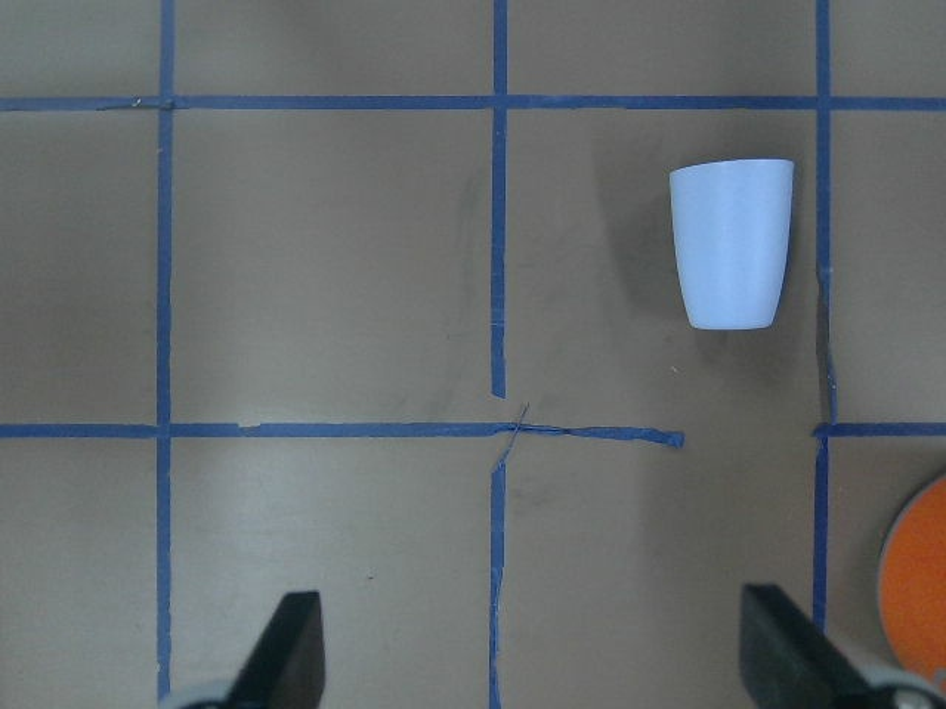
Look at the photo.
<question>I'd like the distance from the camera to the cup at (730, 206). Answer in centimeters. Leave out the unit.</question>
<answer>43.7</answer>
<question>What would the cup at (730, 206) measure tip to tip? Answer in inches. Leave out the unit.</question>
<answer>4.2</answer>
